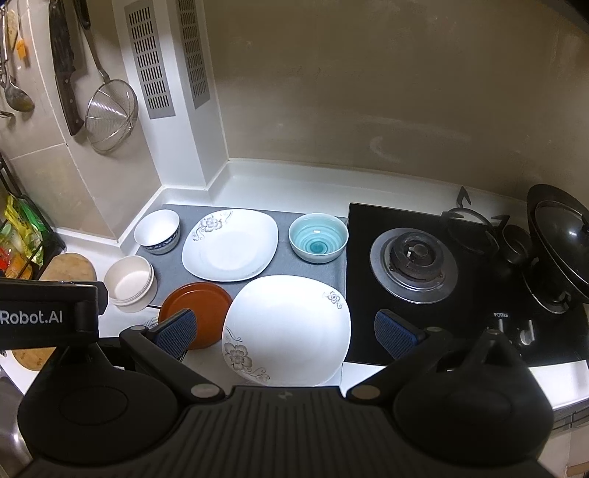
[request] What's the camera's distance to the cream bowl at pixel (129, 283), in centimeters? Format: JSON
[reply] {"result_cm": 54.0}
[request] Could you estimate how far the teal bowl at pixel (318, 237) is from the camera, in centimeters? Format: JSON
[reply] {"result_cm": 60.1}
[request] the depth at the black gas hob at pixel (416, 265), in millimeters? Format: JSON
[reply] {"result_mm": 500}
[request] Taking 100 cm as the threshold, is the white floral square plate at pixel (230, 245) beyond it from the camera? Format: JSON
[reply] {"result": false}
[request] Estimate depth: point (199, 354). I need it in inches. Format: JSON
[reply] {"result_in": 17.1}
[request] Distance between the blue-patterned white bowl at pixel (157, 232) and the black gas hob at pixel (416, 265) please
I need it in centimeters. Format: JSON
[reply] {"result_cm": 56.9}
